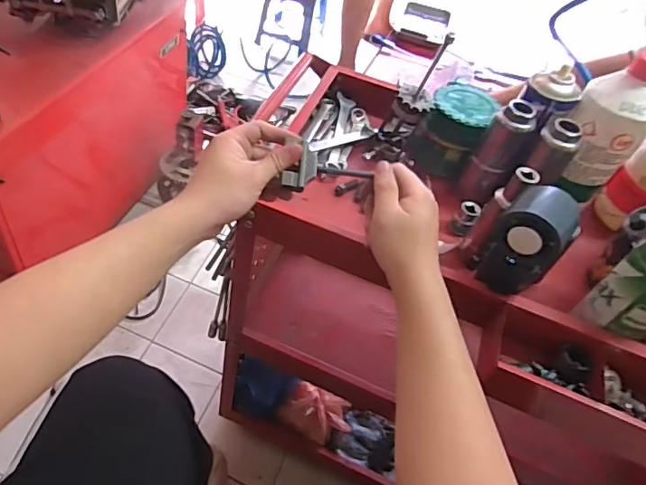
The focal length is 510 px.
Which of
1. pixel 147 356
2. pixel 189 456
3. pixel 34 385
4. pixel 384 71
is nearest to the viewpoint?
pixel 34 385

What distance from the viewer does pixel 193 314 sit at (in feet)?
4.44

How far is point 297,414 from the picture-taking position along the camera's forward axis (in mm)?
1048

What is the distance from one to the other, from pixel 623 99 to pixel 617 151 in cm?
6.6

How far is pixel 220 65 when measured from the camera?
83.61 inches

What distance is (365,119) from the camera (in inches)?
33.57

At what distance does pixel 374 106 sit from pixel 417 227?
43.0 centimetres

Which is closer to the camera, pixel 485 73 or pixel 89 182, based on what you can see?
pixel 89 182

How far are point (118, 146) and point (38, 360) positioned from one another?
1.33 metres

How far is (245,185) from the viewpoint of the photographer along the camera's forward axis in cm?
49.6

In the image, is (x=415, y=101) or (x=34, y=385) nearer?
(x=34, y=385)

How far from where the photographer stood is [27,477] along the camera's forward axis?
0.47 metres

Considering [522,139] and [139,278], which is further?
[522,139]

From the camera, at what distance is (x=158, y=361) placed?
1.20m

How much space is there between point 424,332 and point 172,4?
53.84 inches

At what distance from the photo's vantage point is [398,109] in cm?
73.7

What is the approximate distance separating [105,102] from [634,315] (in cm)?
139.7

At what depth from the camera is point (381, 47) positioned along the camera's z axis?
85.31 inches

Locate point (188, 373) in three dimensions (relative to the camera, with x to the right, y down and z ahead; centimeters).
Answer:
(-33.4, 31.9, 122.0)

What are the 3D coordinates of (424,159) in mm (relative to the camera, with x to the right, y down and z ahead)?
(142, -122, 790)

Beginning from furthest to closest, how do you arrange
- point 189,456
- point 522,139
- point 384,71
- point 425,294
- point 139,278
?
1. point 384,71
2. point 522,139
3. point 189,456
4. point 425,294
5. point 139,278

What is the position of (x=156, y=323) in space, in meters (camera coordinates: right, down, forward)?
(-0.442, 0.212, 1.294)

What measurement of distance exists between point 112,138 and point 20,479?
1.25 m
